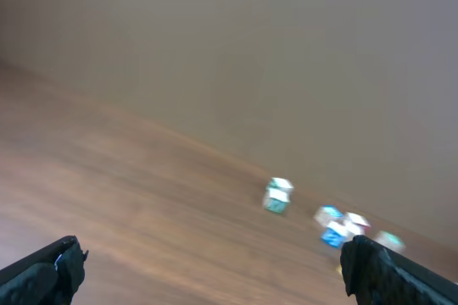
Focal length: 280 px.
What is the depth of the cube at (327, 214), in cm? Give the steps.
Physical size ≈ 4.3 cm
Opposite edges: (319, 223), (335, 207)
Size in the image = √((335 − 319)² + (223 − 207)²) = 23 px
Depth = focal length × physical size ÷ size in the image = 280 × 4.3 ÷ 23 = 52.3 cm
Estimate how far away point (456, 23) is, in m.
0.491
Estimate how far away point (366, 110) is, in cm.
57.3
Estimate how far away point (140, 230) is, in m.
0.342
